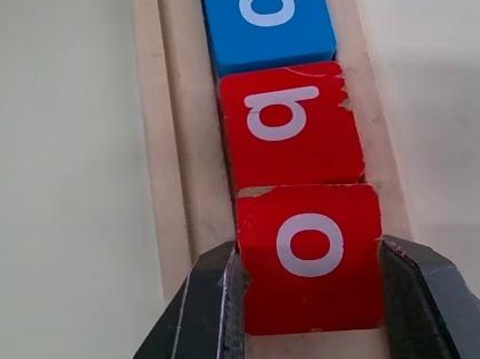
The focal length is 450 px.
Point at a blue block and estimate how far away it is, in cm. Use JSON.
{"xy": [267, 16], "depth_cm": 11.1}
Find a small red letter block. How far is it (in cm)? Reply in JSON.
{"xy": [308, 238], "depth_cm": 9.4}
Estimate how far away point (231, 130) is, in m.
0.10
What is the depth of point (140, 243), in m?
0.10
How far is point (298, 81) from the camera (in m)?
0.11
